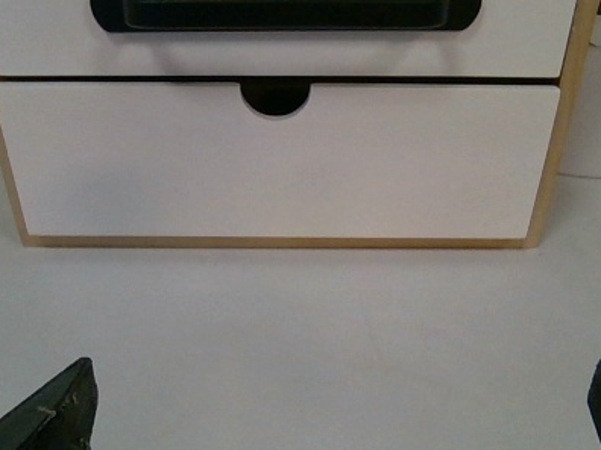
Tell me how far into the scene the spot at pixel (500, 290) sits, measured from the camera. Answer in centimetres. It's about 37 cm away.
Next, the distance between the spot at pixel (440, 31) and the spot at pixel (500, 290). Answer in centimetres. roughly 16 cm
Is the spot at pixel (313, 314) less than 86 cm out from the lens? Yes
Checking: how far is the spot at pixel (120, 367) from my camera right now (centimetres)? I'd say 31 cm.
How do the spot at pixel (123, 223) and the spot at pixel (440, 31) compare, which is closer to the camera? The spot at pixel (440, 31) is nearer.
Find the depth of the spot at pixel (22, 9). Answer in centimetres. 32 cm or so.
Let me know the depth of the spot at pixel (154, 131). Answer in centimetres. Looks like 36 cm.
